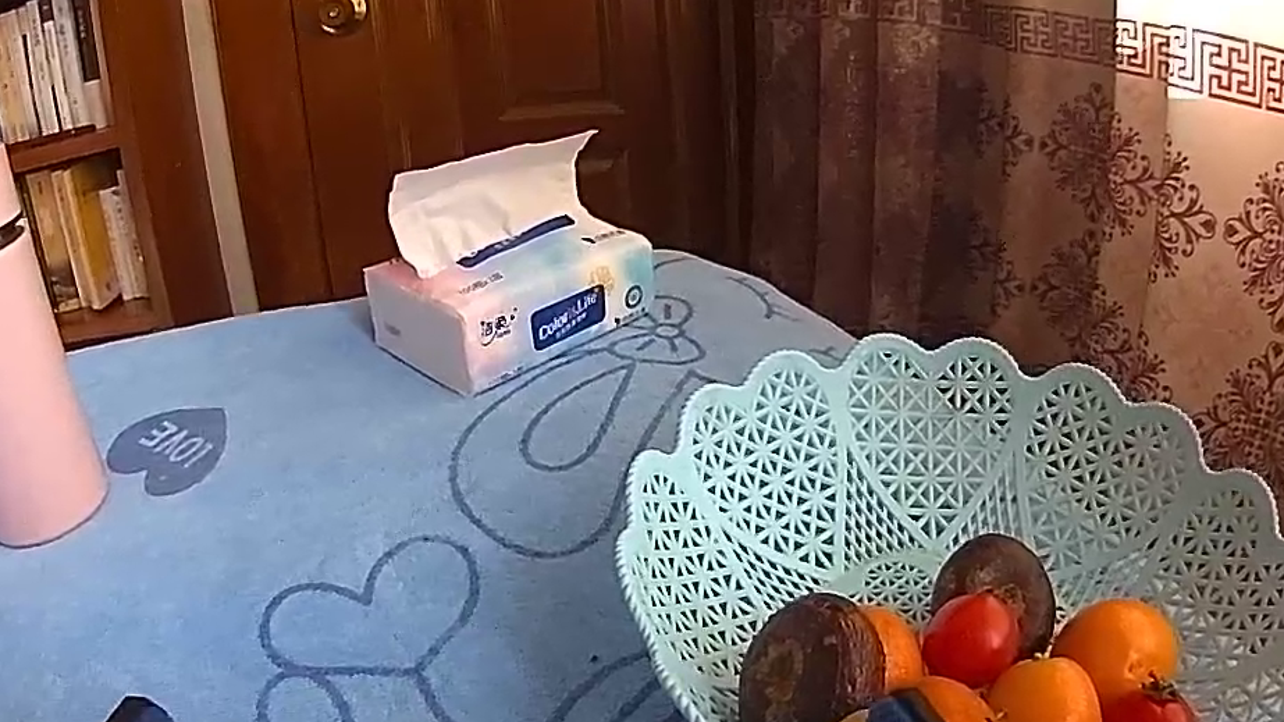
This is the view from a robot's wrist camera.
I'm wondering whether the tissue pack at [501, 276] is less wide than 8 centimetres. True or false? false
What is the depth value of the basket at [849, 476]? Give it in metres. about 0.290 metres
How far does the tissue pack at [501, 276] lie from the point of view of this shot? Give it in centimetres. about 39.9 centimetres
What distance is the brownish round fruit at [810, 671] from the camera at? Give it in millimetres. about 180 millimetres
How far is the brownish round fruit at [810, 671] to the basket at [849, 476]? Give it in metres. about 0.129 metres
